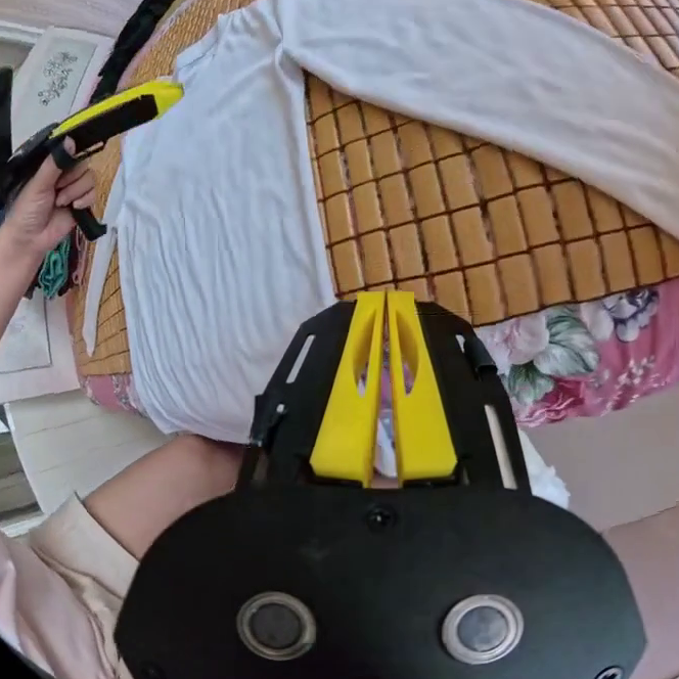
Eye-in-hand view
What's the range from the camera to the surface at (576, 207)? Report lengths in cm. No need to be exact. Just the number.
13
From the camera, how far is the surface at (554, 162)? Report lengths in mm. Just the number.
125
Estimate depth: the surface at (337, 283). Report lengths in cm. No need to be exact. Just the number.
22
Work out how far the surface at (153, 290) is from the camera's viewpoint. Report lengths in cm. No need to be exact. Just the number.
36
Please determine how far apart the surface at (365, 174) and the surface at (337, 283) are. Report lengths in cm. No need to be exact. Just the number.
9
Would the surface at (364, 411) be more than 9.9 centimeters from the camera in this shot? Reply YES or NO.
NO
